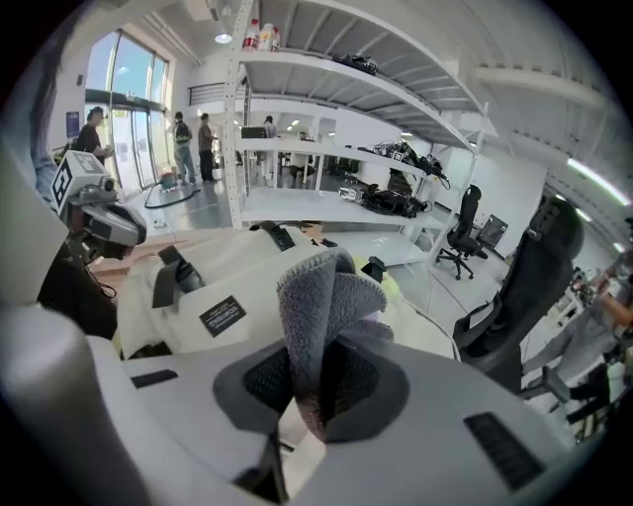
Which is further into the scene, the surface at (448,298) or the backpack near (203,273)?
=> The surface at (448,298).
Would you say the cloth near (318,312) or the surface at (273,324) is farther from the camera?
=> The surface at (273,324).
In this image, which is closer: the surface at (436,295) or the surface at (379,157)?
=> The surface at (379,157).
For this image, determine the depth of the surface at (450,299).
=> 4.1 ft.
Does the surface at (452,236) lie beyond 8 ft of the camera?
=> No.
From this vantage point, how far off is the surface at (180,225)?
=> 4.2 ft.
